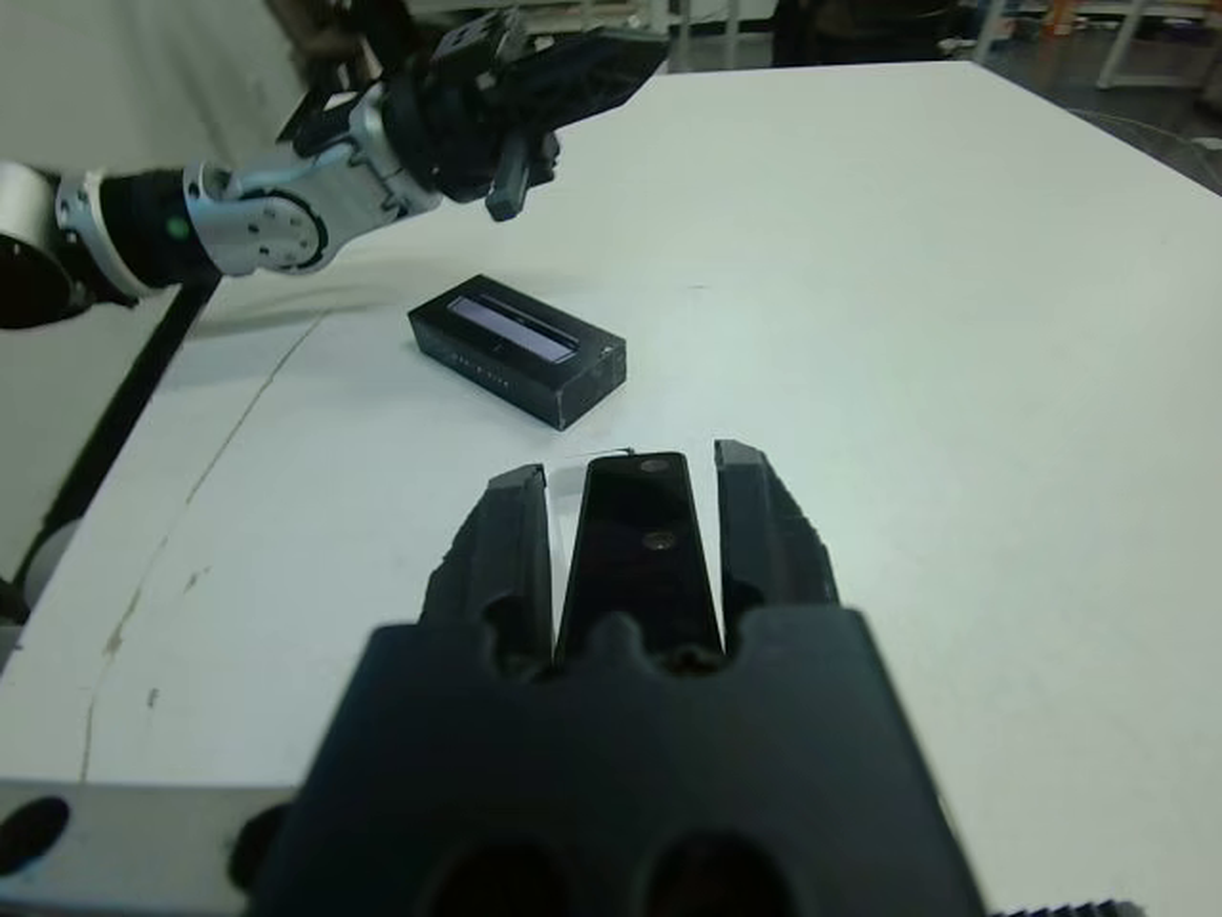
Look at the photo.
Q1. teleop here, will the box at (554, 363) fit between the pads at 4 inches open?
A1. yep

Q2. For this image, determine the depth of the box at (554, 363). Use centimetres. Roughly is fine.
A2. 28 centimetres

